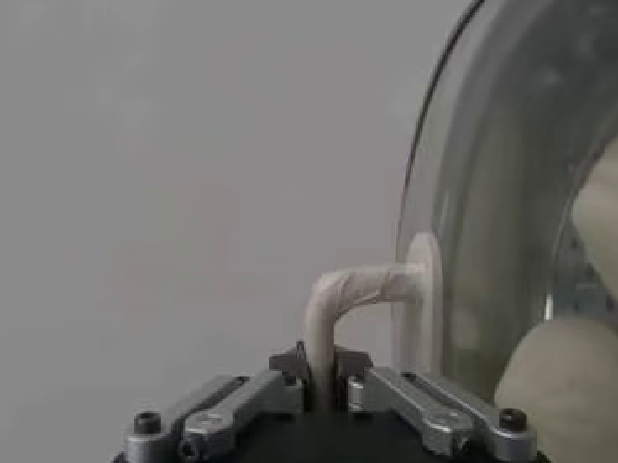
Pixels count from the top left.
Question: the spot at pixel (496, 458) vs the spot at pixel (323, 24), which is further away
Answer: The spot at pixel (323, 24)

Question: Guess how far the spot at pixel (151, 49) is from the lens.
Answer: 17.3in

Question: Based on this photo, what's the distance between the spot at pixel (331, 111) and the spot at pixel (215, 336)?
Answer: 8.3in

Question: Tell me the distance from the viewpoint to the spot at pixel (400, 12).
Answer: 18.1in

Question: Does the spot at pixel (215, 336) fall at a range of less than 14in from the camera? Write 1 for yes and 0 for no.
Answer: 0

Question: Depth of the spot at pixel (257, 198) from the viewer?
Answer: 18.0in

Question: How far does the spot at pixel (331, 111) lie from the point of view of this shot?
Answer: 18.1in

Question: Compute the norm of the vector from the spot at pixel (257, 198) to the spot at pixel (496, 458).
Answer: 13.1in

